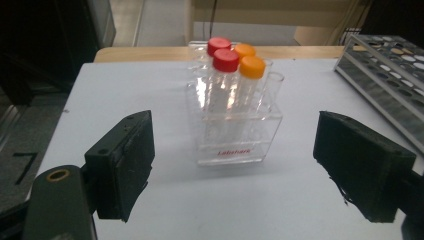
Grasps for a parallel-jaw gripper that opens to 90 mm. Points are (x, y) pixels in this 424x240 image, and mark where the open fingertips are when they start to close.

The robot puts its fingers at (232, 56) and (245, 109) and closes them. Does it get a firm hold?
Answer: Yes

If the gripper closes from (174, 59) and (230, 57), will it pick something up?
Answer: No

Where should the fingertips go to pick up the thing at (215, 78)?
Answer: [[192, 76], [276, 71]]

